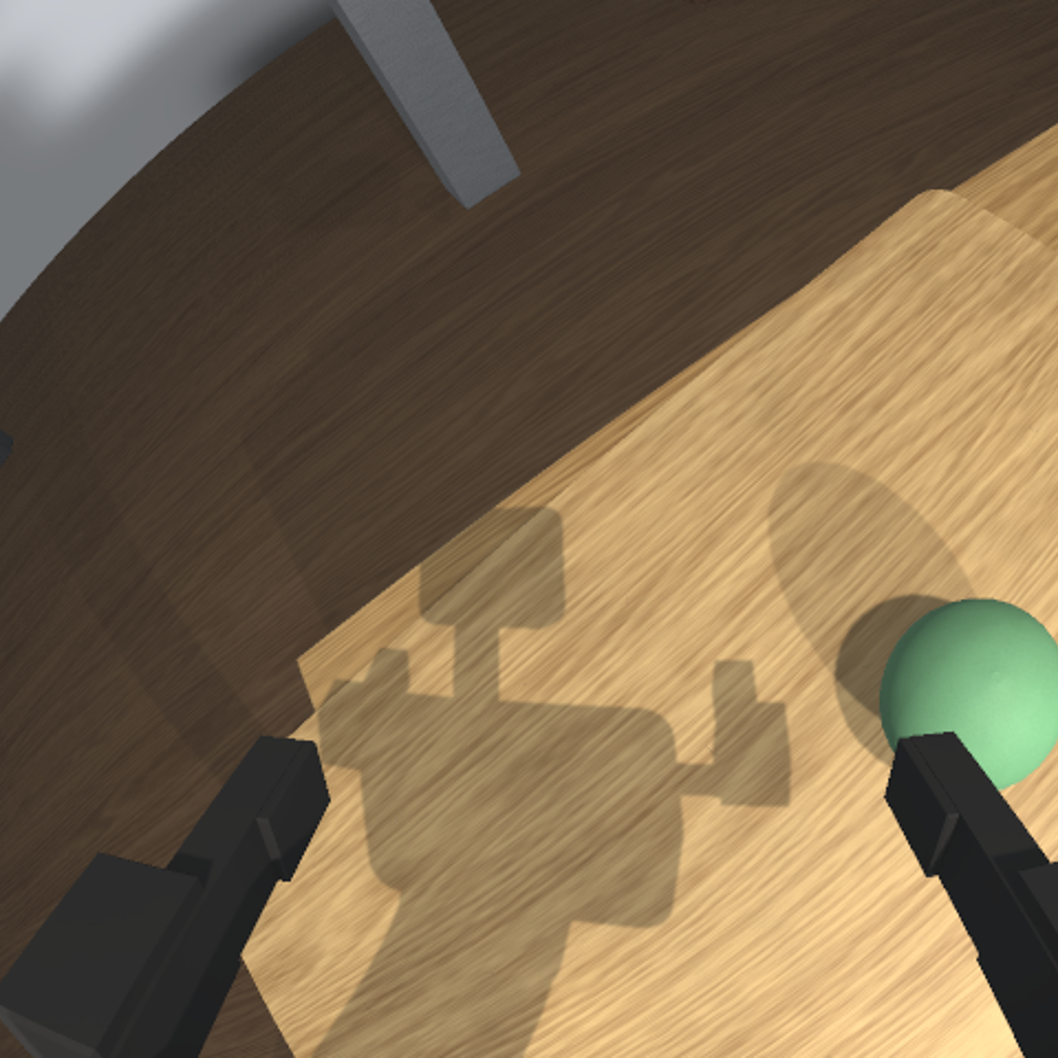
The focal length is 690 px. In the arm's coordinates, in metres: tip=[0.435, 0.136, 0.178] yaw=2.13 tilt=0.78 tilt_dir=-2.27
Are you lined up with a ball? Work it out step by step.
Ball: pixel (979, 686)
Spot straight below the gripper: (719, 801)
Offset right in the picture ≈ 0.088 m
Offset up in the picture ≈ 0.023 m
Picture right, in the arm's axes = (cos(yaw), sin(yaw)) = (cos(2.13), sin(2.13)) = (-0.531, 0.848)
Picture up, in the arm's axes = (-sin(yaw), cos(yaw)) = (-0.848, -0.531)
Move = offset right × picture right + offset up × picture up = 0.088 × (-0.531, 0.848) + 0.023 × (-0.848, -0.531) = (-0.066, 0.062) m
Goal = tip + move = (0.435, 0.136) + (-0.066, 0.062) = (0.369, 0.198) m
Length of the move = √((-0.066)² + 0.062²) = 0.091 m
Lined up (within 0.02 m)? 0.091 ≥ 0.02, so no
